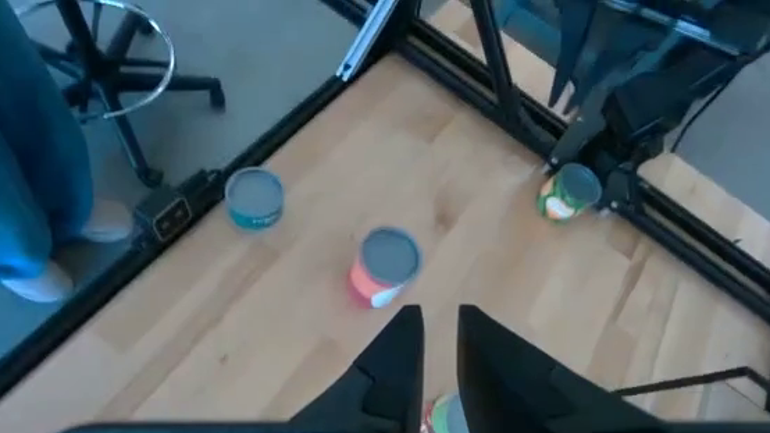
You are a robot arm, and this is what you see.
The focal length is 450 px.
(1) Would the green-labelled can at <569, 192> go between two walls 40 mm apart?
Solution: no
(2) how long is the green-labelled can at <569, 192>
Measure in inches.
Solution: 3.3 in or so.
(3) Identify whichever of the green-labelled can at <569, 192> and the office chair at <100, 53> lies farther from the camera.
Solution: The office chair, it's more distant.
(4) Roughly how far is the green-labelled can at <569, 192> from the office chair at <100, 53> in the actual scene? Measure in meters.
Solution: Roughly 1.393 m.
